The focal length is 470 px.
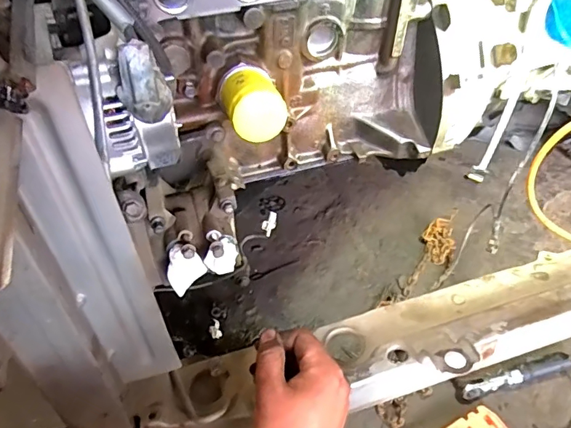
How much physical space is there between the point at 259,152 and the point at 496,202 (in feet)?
3.093

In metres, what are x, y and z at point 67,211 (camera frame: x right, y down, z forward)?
(-0.154, -0.002, 0.331)

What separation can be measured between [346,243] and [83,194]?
1034mm

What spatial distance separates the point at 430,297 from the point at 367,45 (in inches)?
13.47

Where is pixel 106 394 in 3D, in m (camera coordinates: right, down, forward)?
(-0.164, 0.165, 0.427)

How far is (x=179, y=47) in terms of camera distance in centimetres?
53.7

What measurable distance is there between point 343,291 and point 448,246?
1.012 ft

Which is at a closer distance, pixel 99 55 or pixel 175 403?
pixel 99 55

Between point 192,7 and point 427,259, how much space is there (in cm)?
94.3

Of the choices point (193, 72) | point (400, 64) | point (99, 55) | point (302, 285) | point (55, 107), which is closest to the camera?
point (55, 107)

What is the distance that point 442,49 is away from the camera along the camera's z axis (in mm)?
601

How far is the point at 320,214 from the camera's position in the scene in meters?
1.395

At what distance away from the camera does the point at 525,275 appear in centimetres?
59.7

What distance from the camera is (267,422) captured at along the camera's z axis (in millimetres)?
386

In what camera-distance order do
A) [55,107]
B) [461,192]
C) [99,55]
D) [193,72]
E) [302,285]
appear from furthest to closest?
1. [461,192]
2. [302,285]
3. [193,72]
4. [99,55]
5. [55,107]

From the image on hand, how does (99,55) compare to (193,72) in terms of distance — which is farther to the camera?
(193,72)

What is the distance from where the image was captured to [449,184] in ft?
4.723

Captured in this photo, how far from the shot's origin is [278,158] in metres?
0.680

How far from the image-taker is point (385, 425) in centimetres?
96.0

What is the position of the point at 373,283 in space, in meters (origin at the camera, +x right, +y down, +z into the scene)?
(0.224, 0.176, 1.194)

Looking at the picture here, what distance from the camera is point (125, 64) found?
359mm

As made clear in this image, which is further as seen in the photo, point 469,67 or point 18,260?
point 469,67

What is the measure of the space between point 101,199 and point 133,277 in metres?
0.082
